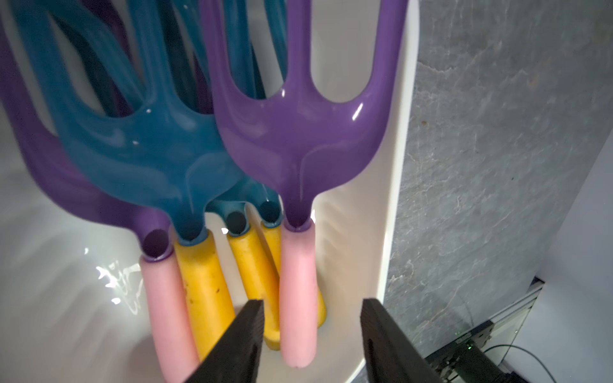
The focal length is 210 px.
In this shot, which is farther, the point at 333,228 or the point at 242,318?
the point at 333,228

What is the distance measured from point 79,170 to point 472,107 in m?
0.28

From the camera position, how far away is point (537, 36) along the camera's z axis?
0.20 metres

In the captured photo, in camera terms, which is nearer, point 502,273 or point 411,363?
point 411,363

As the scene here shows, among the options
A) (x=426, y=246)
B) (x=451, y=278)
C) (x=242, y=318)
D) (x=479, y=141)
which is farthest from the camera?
(x=451, y=278)

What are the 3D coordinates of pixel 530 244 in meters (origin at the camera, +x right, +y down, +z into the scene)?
(0.404, 0.095, 0.391)

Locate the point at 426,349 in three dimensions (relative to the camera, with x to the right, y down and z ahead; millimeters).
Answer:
(195, 250, 358)

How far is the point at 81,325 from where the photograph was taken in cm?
11.6

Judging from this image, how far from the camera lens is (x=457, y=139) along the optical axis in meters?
0.21

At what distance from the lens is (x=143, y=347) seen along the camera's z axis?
142 mm

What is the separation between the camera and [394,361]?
6.2 cm

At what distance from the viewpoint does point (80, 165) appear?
0.265ft

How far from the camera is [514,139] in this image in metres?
0.25

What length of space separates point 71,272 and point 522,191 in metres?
0.47

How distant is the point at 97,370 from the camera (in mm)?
115

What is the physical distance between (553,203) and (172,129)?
55.4 cm

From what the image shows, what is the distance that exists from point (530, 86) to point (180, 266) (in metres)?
0.35

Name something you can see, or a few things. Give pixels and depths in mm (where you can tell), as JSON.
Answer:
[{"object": "storage box", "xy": [364, 220], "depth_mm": 115}, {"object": "rake", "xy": [299, 138]}]
